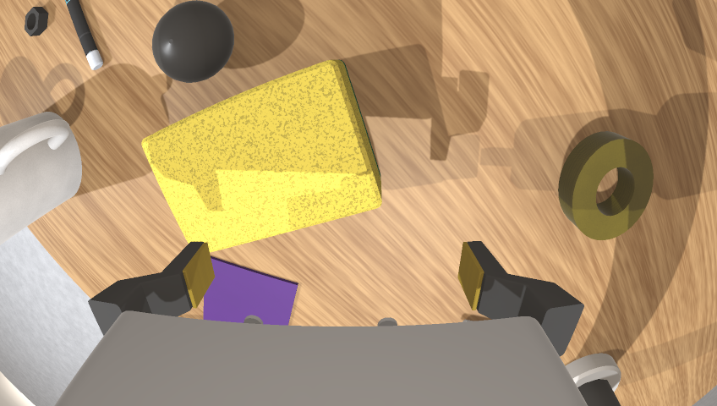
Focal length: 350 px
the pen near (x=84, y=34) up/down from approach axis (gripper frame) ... Up 4.6 inches.
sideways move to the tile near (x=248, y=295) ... Left 2.7 inches.
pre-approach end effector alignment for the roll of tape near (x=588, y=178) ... Right 5.6 inches / up 0.9 inches.
